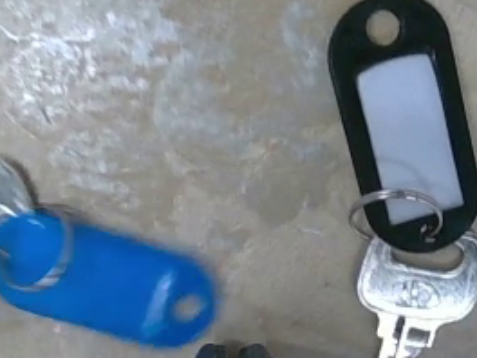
Would pushing the blue-tagged key at pixel (x=64, y=270) toward the small metal key at pixel (x=412, y=301) send it rightward in this image?
yes

Which direction, right or left, should a viewer glance to move from the blue-tagged key at pixel (x=64, y=270) over to the white label at pixel (x=400, y=98) in this picture?
right

